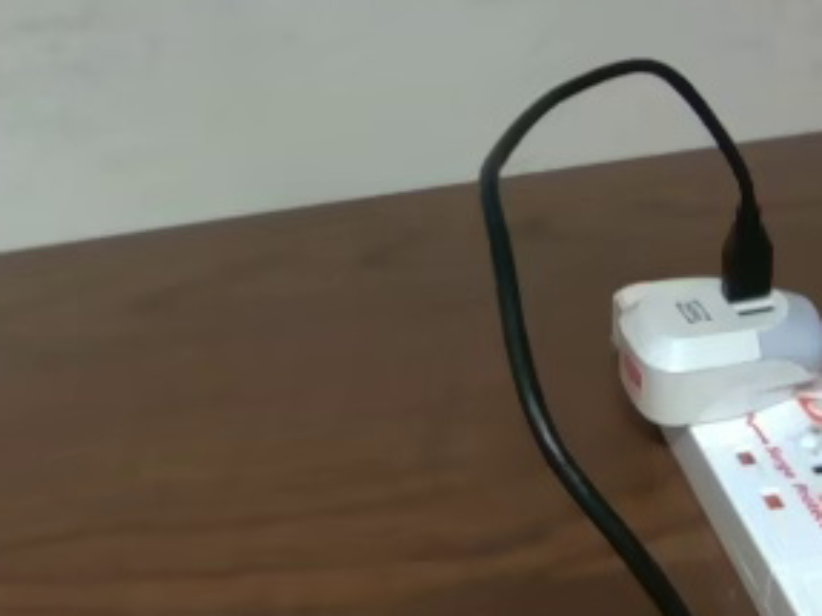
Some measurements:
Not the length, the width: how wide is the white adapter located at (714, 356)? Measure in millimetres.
71 millimetres.
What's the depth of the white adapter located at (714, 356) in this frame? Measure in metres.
0.330 metres.
